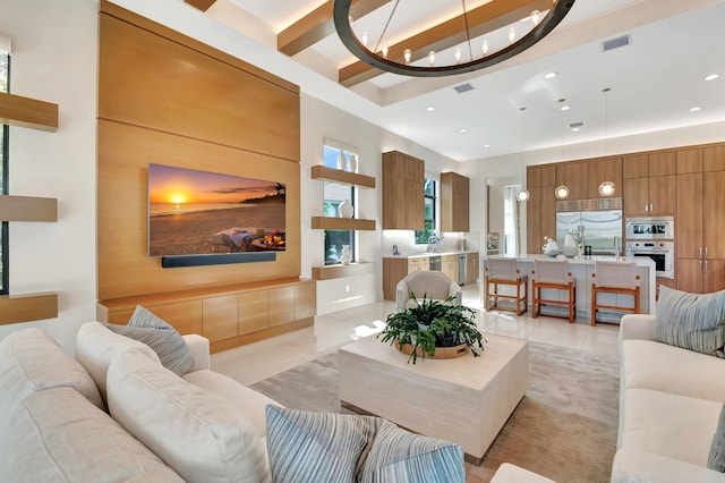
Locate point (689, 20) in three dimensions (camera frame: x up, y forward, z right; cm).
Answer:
(219, 337, 325)

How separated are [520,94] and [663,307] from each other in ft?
12.4

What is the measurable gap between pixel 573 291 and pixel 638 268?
852 millimetres

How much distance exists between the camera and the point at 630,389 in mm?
1778

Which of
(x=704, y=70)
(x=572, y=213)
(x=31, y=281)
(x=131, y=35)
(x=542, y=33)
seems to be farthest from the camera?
(x=572, y=213)

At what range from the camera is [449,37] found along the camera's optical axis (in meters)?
3.58

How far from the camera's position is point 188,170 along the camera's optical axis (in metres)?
3.75

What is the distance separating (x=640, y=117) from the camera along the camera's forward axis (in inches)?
240

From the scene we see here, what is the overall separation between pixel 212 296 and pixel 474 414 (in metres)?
2.82

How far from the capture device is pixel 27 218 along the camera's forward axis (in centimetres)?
266

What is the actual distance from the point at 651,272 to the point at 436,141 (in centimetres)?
463

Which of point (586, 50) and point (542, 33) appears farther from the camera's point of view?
point (586, 50)

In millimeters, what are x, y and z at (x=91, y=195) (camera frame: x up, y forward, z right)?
(425, 3145, -2514)

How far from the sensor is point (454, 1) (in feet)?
11.2

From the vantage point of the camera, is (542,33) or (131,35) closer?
(542,33)

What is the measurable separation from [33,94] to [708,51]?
6905 millimetres

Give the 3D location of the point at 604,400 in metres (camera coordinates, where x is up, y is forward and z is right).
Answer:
(-1.19, 2.54, 1.81)

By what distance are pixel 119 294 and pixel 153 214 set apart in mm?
837

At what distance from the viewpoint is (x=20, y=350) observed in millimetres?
1225

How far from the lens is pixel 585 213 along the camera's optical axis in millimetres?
7285

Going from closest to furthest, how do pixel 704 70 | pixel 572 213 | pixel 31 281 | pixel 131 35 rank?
pixel 31 281 < pixel 131 35 < pixel 704 70 < pixel 572 213

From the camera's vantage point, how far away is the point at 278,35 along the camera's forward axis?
3916mm

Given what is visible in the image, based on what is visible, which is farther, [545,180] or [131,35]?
[545,180]
